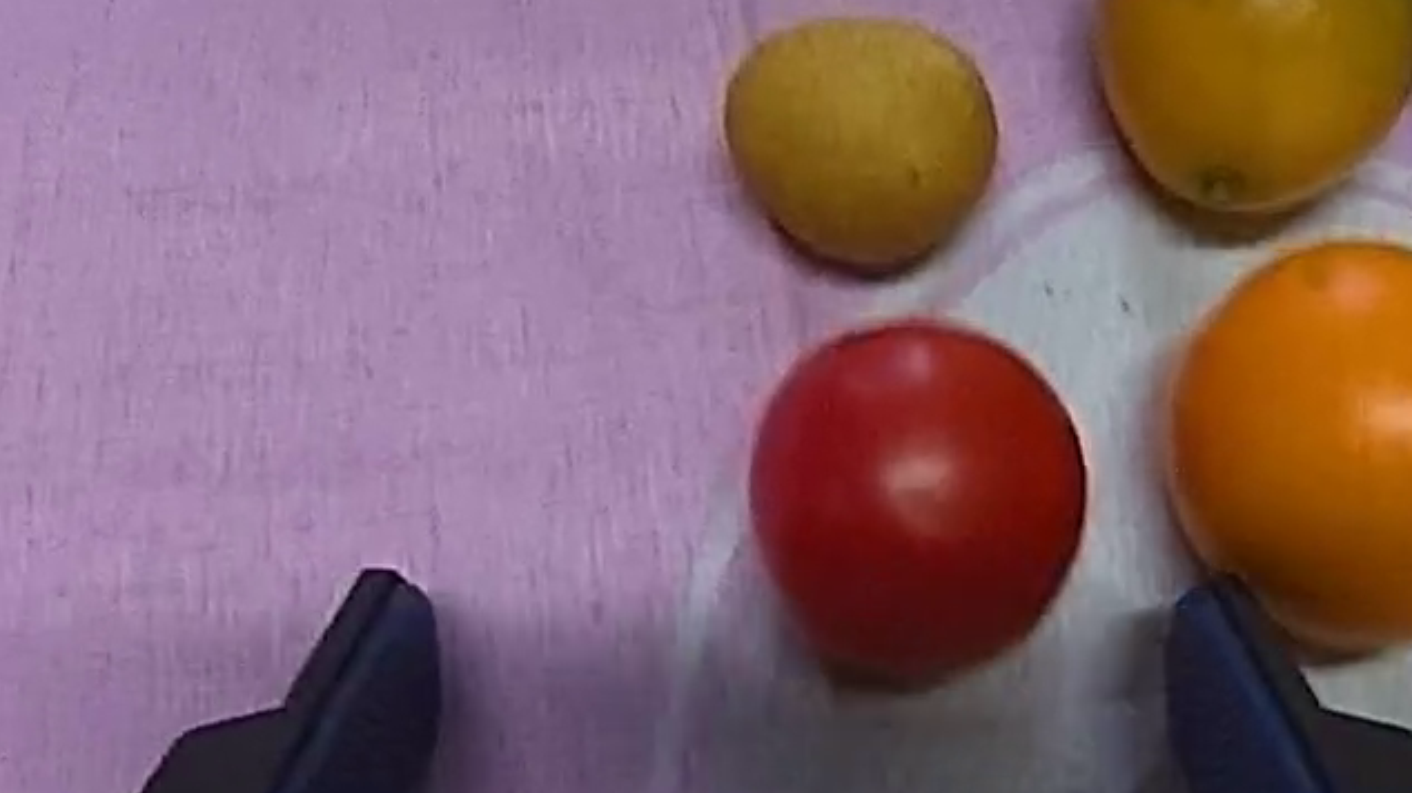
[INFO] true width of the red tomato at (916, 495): 2.9 cm
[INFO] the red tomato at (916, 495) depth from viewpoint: 10.8 cm
